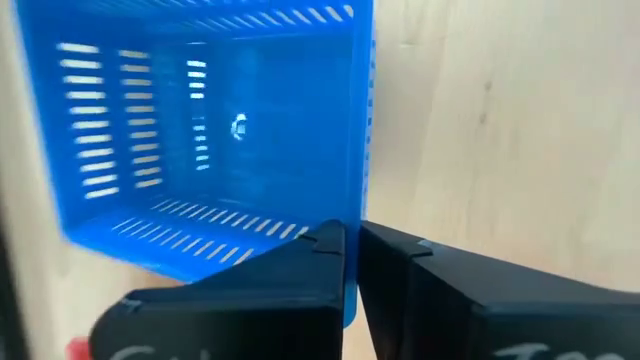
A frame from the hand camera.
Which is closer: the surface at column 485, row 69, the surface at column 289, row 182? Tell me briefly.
That's the surface at column 485, row 69.
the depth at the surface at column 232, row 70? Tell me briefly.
That's 17.3cm.
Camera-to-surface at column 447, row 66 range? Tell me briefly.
Around 15.6cm.
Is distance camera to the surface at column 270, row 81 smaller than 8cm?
nope
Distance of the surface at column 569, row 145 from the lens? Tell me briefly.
The depth is 15.8cm.
